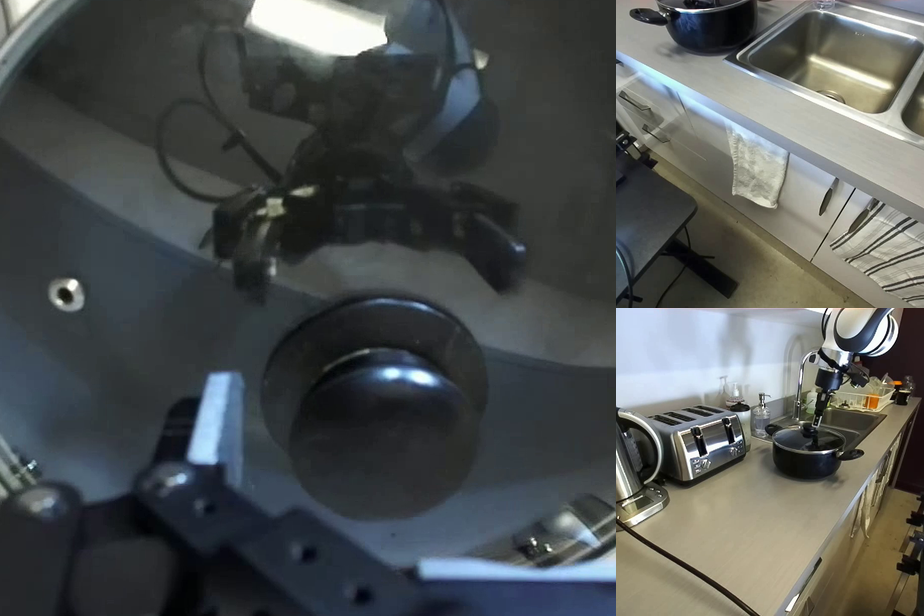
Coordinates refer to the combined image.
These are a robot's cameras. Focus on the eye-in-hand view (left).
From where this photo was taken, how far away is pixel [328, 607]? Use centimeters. 8.2 centimeters.
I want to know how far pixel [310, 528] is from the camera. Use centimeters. Looks like 9.6 centimeters.
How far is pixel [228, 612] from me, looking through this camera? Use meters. 0.096 meters or so.
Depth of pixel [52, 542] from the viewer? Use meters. The depth is 0.098 meters.
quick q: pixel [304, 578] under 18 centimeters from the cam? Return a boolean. True
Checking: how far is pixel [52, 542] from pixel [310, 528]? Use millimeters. roughly 34 millimeters
